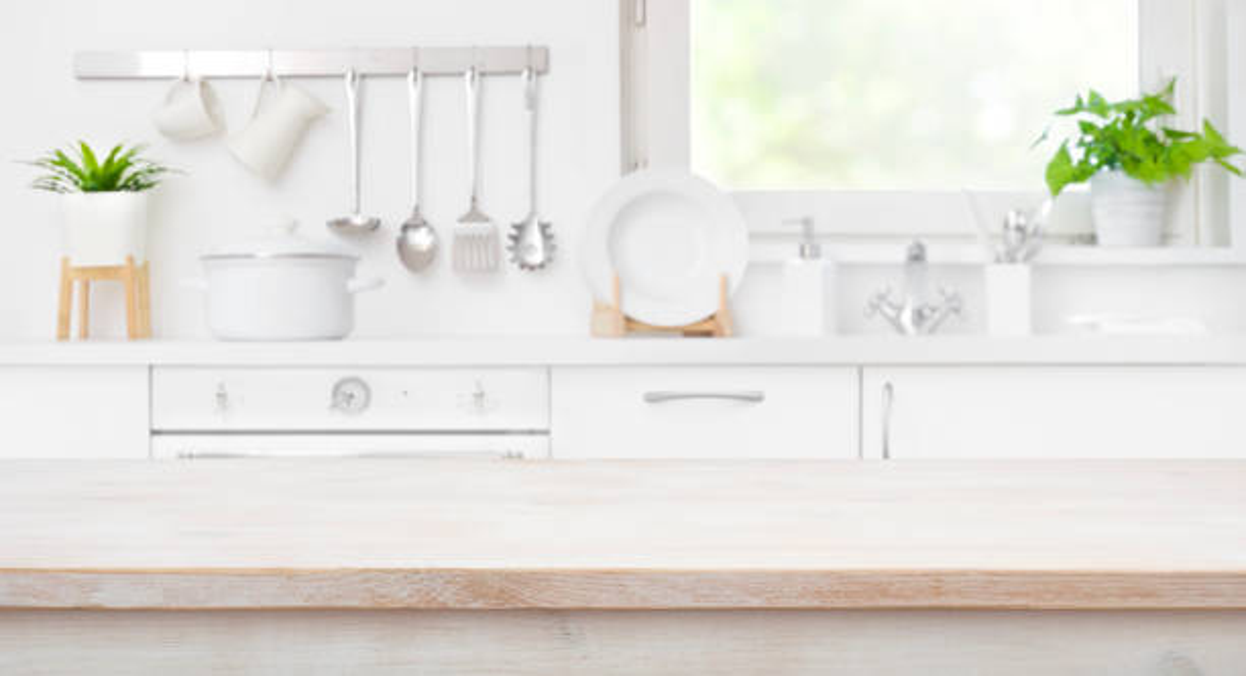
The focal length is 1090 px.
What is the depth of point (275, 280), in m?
1.89
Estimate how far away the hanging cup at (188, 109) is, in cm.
234.6
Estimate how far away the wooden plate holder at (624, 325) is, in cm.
210.9
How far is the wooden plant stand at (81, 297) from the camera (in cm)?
225.4
